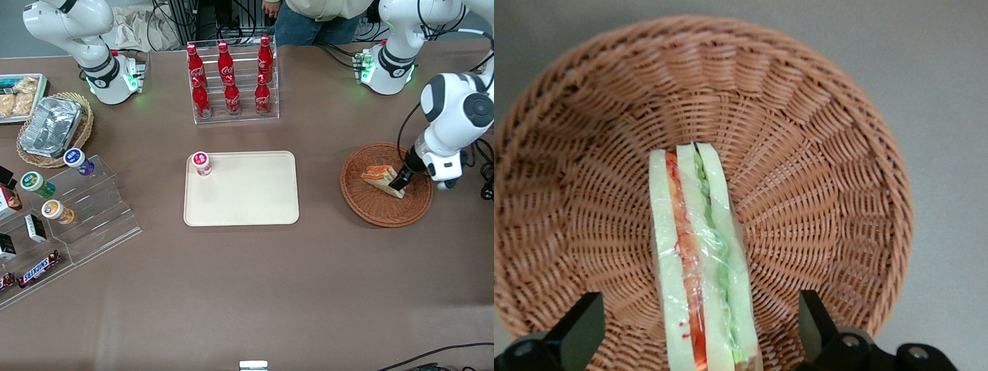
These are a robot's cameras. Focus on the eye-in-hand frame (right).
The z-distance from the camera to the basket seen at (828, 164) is 26 cm.
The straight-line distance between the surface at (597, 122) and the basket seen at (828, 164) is 17 cm.
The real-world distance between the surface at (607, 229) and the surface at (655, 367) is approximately 12 cm.
